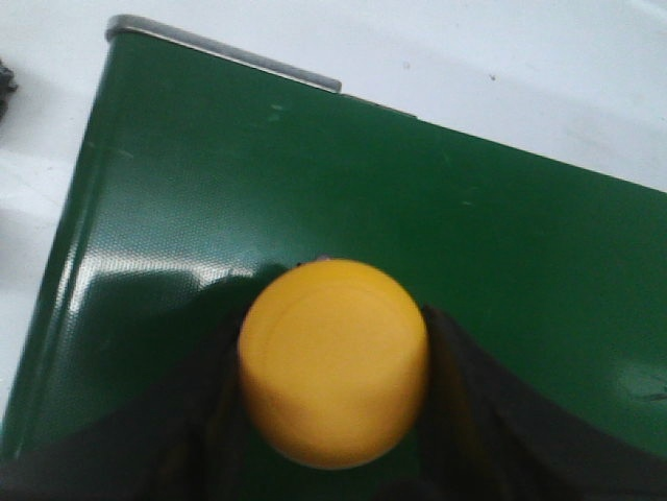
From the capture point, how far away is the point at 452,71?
29.1 cm

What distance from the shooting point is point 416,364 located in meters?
0.10

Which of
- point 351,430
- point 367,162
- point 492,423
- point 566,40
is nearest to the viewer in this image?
point 492,423

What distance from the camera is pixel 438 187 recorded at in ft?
0.65

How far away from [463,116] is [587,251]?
109 millimetres

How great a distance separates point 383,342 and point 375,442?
0.063 ft

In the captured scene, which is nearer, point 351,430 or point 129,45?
point 351,430

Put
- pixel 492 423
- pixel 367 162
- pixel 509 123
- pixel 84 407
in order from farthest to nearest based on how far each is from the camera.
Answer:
pixel 509 123 → pixel 367 162 → pixel 84 407 → pixel 492 423

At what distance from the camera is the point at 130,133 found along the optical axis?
0.17 metres

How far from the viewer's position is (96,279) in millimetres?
157

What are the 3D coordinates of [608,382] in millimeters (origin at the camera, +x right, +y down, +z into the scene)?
(111, 63, 209)

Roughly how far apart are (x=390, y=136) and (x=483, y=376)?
121 mm

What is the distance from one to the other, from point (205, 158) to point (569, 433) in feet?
0.44

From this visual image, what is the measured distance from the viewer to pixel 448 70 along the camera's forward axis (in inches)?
11.42

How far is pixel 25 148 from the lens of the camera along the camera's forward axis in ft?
0.71

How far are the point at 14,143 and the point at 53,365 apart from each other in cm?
11.4

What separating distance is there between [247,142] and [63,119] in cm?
10.1

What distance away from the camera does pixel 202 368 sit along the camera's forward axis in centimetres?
8.9

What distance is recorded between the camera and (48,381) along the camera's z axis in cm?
14.9

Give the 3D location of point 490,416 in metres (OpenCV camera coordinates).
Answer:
(0.024, 0.029, 0.079)

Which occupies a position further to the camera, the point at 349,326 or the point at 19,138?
the point at 19,138

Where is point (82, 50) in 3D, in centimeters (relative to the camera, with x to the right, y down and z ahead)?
(-11.2, -7.9, 23.0)
